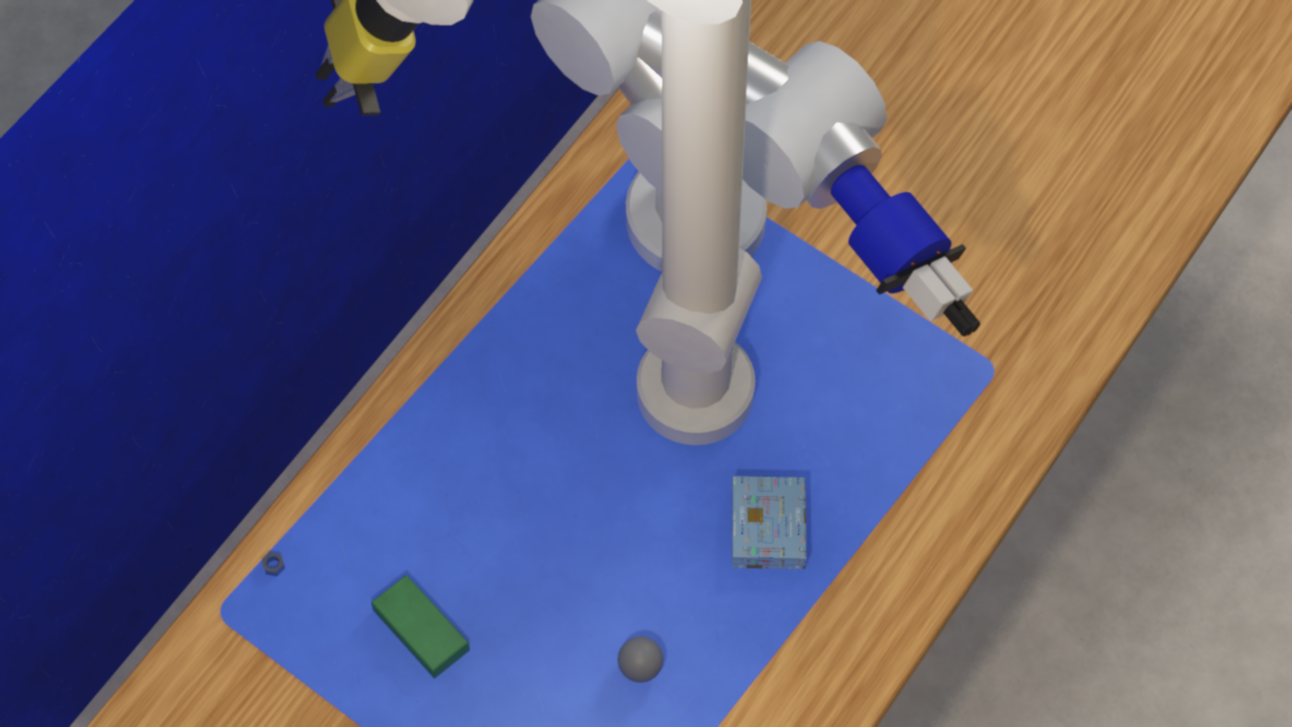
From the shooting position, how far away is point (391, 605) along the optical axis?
2.277 m

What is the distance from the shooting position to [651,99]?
90.65 inches

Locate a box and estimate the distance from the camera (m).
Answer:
[769, 522], 2.314 m

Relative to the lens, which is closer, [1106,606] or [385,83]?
[385,83]

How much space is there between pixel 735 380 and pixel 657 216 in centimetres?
20.4

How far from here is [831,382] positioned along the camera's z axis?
7.931 feet

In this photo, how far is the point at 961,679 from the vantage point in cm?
297.0

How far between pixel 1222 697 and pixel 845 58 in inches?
43.23

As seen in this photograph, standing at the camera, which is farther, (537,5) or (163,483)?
(163,483)

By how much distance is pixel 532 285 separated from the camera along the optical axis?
8.101 feet

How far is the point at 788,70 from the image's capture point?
2.289 meters

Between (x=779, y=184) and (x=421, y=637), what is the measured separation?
0.543 metres

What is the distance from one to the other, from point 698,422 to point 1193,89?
679 mm

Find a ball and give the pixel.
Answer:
[640,659]

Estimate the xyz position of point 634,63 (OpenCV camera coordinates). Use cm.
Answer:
(-1.1, -28.3, 228.8)

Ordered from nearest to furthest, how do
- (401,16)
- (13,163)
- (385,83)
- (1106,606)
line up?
(401,16) → (13,163) → (385,83) → (1106,606)

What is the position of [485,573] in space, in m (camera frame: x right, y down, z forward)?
(-0.153, 0.201, 2.318)

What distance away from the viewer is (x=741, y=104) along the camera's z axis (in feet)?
6.359

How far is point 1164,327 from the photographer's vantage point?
3206 mm
